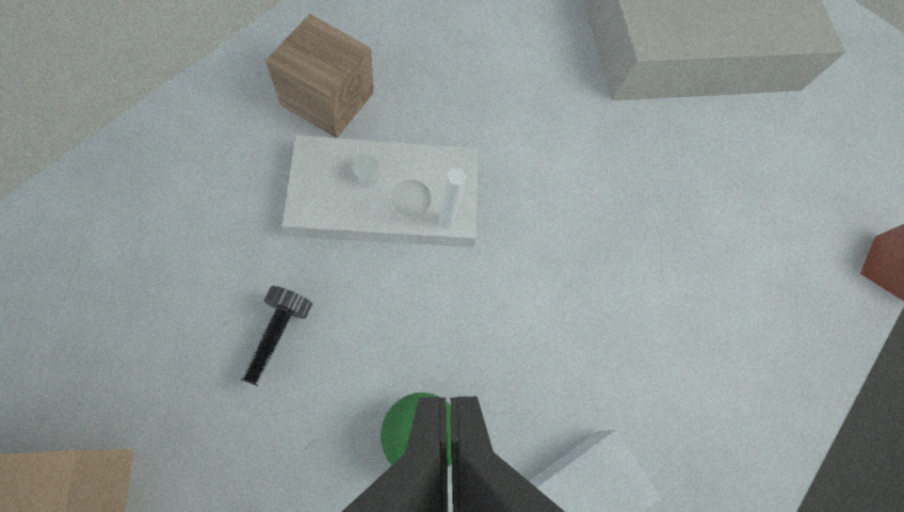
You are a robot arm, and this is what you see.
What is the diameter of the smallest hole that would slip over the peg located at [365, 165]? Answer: 1.9 cm
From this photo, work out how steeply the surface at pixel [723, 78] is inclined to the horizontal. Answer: 90°
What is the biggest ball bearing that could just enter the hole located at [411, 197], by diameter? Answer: 2.8 cm
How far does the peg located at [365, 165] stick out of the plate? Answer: 1.4 cm
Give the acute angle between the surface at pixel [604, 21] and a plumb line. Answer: 0°
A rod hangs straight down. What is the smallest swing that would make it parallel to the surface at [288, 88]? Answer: 0°
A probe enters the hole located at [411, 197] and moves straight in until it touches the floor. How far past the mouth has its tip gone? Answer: 0.5 cm
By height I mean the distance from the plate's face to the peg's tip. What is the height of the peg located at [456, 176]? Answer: 6.6 cm
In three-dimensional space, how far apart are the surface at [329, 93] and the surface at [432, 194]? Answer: 9.6 cm
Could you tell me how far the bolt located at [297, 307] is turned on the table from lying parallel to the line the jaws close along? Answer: 69°
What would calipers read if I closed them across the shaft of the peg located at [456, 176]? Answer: 1.1 cm
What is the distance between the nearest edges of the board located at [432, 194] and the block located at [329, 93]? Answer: 1.0 cm
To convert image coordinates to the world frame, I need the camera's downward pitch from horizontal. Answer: 69°
